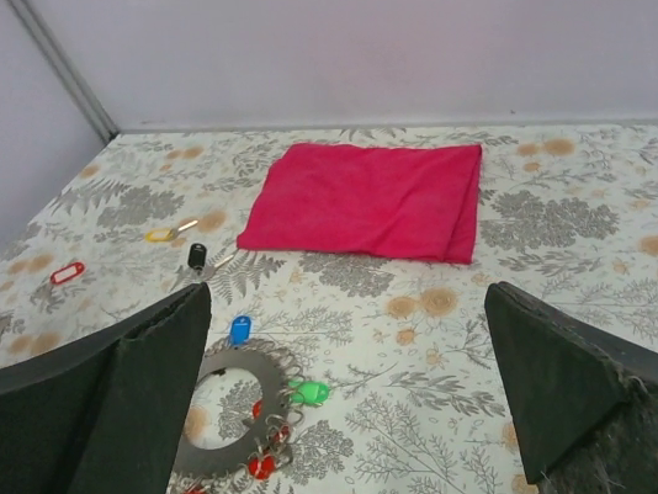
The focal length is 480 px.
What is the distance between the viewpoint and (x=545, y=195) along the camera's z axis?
58.8 centimetres

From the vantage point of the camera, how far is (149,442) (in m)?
0.11

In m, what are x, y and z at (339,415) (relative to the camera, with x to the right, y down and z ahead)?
(0.010, 0.160, 0.461)

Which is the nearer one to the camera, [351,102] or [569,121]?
[569,121]

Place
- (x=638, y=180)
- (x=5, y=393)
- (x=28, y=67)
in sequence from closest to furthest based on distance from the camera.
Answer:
(x=5, y=393)
(x=638, y=180)
(x=28, y=67)

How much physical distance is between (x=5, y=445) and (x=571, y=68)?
0.75 meters

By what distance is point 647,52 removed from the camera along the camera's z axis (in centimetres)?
59.9

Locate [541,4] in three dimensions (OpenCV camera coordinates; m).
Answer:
(0.276, -0.315, 0.599)

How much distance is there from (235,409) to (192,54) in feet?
2.05

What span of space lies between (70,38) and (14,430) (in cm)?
103.3

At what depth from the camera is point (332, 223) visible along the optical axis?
2.037 feet

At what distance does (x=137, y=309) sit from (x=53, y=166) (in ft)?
1.64

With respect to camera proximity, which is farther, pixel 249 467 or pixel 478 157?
pixel 478 157

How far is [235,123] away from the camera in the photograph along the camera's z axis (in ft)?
3.04

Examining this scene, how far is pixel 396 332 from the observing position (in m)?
0.51

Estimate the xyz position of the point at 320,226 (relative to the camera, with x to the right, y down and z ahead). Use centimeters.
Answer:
(-1.0, -2.7, 62.5)

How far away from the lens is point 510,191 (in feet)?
2.00

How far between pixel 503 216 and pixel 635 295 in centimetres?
17.2

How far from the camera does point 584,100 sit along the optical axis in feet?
2.21

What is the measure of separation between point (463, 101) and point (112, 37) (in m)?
0.63

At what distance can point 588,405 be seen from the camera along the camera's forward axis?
0.281 feet

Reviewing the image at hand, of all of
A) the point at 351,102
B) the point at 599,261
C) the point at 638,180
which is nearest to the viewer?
the point at 599,261

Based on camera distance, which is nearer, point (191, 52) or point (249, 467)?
point (249, 467)
